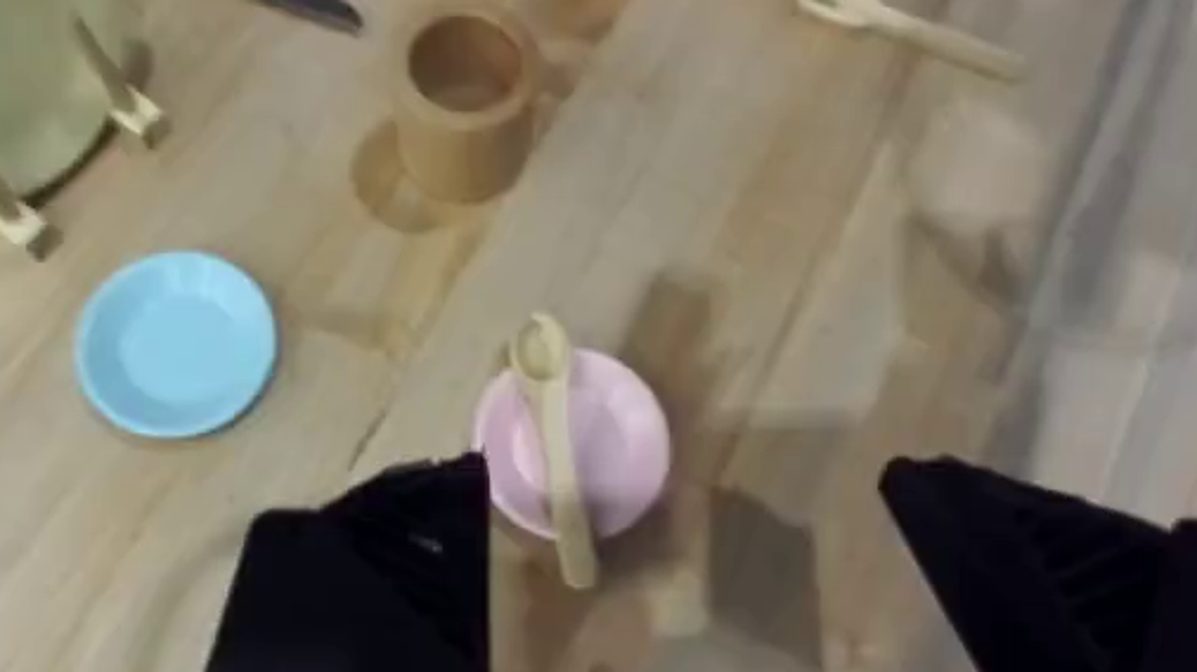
[request] Test: the light blue round plate at column 173, row 341 width greater than 5.4 cm?
[reply] yes
[request] Say how far the small round pink plate at column 618, row 429 is from the light blue round plate at column 173, row 341.
[reply] 18.6 cm
